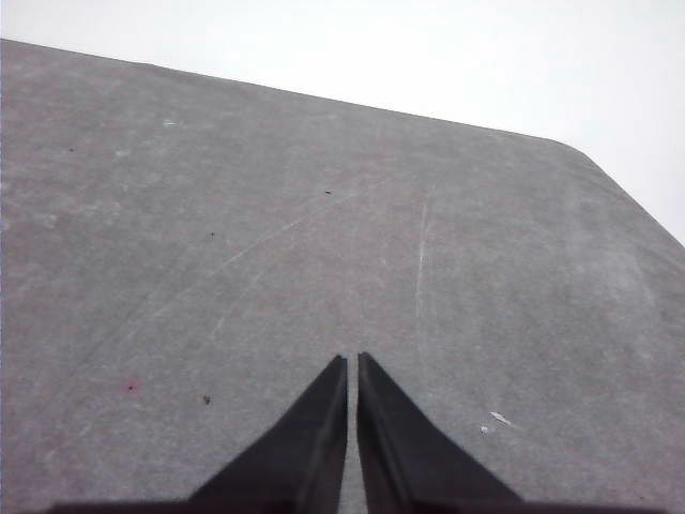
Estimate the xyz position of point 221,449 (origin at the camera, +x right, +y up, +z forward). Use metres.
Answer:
(-0.059, -0.088, 0.220)

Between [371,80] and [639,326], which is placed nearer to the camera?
[639,326]

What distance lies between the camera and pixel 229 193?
0.413 meters

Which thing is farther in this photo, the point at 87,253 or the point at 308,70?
the point at 308,70

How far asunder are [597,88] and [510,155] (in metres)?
0.171

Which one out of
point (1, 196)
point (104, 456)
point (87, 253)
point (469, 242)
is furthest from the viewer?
point (469, 242)

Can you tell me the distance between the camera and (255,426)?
233 millimetres

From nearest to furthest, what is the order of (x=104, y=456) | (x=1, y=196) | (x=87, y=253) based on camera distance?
(x=104, y=456) < (x=87, y=253) < (x=1, y=196)

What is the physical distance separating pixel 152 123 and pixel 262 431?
382 mm

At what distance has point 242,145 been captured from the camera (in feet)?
1.647

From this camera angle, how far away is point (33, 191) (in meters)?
0.360

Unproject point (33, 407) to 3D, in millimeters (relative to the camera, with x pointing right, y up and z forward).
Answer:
(-143, -68, 219)

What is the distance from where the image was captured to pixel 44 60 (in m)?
0.591

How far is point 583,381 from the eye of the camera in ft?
1.001

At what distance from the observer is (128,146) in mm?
448

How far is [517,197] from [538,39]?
10.21 inches

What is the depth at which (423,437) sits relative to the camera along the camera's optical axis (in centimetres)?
8.4

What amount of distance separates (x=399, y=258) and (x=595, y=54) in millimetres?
481

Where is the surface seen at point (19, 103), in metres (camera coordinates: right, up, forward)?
(-0.328, 0.150, 0.478)

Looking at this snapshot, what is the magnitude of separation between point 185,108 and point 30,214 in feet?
0.848

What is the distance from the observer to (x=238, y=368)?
0.260 meters

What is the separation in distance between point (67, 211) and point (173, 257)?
9.1 cm

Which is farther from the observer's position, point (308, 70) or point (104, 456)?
point (308, 70)
